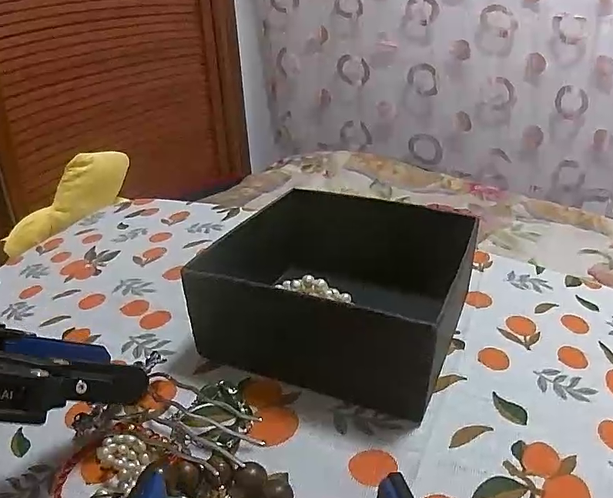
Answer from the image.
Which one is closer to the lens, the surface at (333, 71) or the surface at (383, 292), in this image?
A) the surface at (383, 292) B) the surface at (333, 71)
A
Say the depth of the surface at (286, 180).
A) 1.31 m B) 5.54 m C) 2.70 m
A
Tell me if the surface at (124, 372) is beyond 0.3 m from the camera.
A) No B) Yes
A
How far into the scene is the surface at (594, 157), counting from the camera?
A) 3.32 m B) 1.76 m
B
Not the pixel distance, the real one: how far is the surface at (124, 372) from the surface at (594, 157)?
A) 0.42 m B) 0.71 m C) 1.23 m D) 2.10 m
D
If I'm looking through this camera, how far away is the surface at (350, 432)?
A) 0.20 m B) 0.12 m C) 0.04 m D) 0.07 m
A
